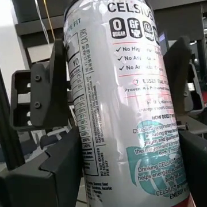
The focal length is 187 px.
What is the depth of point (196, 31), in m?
3.23
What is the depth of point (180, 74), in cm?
13.4
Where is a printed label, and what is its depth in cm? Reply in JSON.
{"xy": [119, 86], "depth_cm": 8.6}
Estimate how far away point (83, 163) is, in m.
0.09
